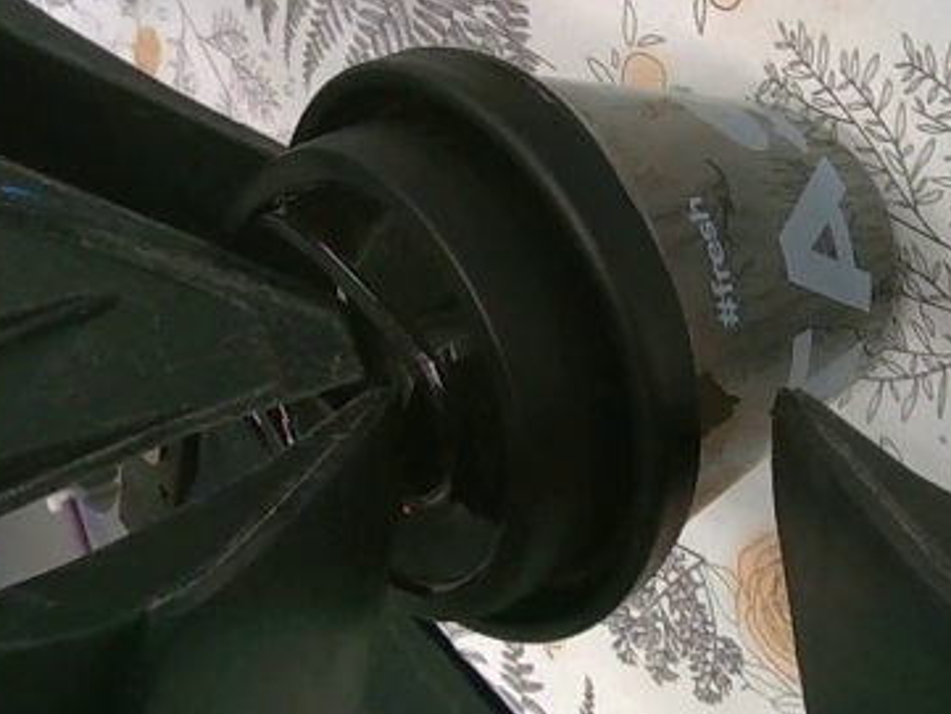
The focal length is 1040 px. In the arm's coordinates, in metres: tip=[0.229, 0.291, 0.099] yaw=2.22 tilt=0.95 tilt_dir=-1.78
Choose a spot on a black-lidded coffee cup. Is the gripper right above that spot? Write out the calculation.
Black-lidded coffee cup: at (609, 264)
Going straight down, the gripper lands at: (586, 416)
Gap right in the picture ≈ 0.012 m
Gap up in the picture ≈ 0.026 m
Picture right, in the arm's axes = (cos(yaw), sin(yaw)) = (cos(2.22), sin(2.22)) = (-0.605, 0.797)
Picture up, in the arm's axes = (-sin(yaw), cos(yaw)) = (-0.797, -0.605)
Move = gap right × picture right + gap up × picture up = 0.012 × (-0.605, 0.797) + 0.026 × (-0.797, -0.605) = (-0.028, -0.006) m
New position = tip + move = (0.229, 0.291) + (-0.028, -0.006) = (0.201, 0.285) m
Distance to move = √((-0.028)² + (-0.006)²) = 0.029 m
Lined up (within 0.02 m)? 0.029 ≥ 0.02, so no
